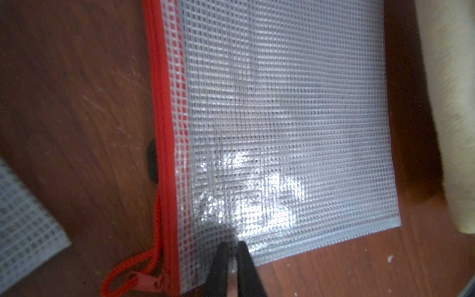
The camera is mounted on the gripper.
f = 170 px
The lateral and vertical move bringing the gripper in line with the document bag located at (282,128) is 2.9 centimeters to the right and 5.3 centimeters up.
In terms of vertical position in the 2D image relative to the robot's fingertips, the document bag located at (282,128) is further up.
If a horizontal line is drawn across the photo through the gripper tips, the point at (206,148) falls above it.
